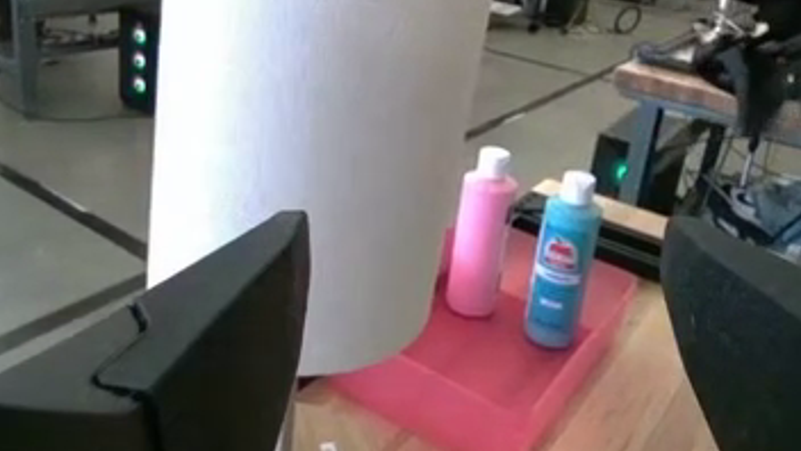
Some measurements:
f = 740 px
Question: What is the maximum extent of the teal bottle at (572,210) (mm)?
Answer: 167

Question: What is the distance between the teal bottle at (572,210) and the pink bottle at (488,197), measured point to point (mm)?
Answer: 79

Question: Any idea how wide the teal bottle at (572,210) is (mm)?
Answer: 52

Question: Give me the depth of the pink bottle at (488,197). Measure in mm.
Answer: 677

